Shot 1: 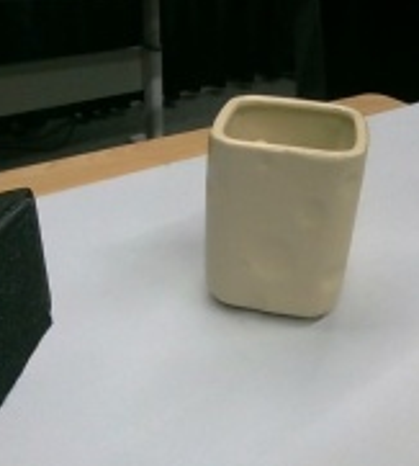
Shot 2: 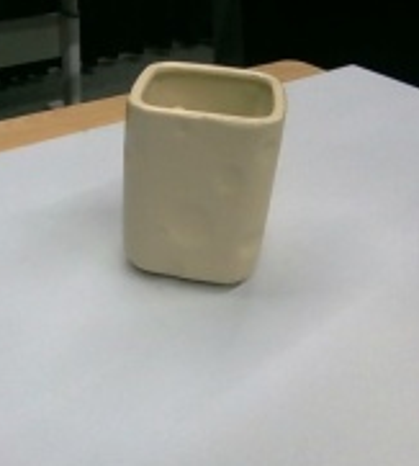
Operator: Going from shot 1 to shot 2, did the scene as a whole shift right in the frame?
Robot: no
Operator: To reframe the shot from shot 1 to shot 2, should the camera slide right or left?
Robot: right
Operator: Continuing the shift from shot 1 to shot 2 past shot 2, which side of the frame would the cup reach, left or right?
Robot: left
